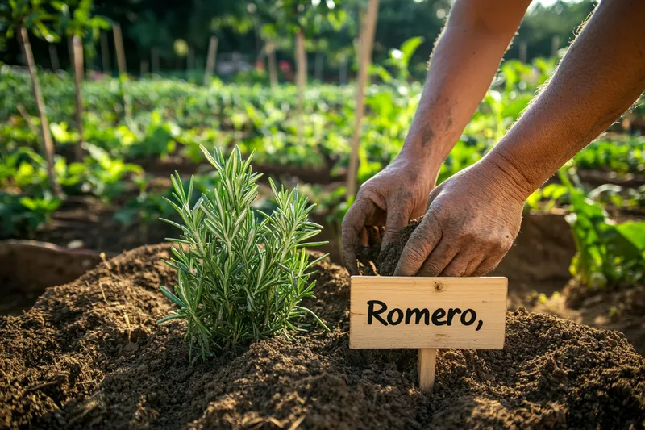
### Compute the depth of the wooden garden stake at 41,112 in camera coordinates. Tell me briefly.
Looks like 9.0 feet.

